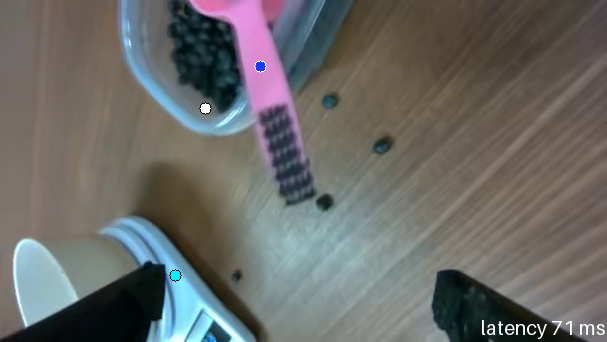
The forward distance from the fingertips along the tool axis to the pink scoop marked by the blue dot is 60 millimetres.
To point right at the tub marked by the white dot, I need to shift 56 millimetres to the left and 30 millimetres up.
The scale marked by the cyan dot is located 244 millimetres from the end effector's fingertips.
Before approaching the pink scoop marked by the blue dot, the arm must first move 16 millimetres to the left and 58 millimetres up.
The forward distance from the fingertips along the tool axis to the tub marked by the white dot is 105 millimetres.
